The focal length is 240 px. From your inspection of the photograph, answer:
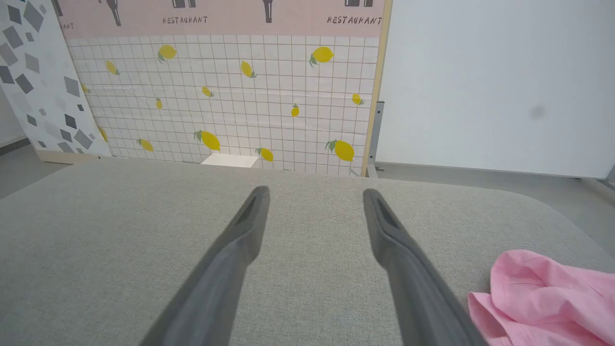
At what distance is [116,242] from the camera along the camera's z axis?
0.990 feet

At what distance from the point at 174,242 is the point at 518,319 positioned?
36.5 cm

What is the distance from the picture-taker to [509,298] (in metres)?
0.217

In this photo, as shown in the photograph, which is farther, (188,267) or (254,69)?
(254,69)

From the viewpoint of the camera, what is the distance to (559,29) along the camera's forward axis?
2.423 ft

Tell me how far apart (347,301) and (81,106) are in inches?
51.97

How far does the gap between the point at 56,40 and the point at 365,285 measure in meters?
1.336

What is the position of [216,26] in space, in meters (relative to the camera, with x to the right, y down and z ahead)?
(-0.286, -0.471, 0.754)

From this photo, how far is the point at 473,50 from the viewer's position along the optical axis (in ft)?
2.678

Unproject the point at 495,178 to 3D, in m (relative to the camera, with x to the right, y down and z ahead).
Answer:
(0.815, 0.026, 0.999)

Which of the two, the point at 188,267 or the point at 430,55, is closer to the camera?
the point at 188,267

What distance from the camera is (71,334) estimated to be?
0.208 m

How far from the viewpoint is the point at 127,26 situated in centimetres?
79.5

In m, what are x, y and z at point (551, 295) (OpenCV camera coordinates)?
(0.200, 0.101, 0.181)

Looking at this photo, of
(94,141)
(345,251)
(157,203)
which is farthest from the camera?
(94,141)

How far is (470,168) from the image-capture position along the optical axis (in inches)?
40.33

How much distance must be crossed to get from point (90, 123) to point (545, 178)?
2053 millimetres

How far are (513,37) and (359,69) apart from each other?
561 millimetres

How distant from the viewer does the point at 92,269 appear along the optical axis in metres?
0.267

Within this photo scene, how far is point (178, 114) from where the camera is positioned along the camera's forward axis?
934 mm

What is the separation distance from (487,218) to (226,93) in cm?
83.8

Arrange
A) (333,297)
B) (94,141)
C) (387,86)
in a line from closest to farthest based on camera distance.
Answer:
(333,297) → (387,86) → (94,141)
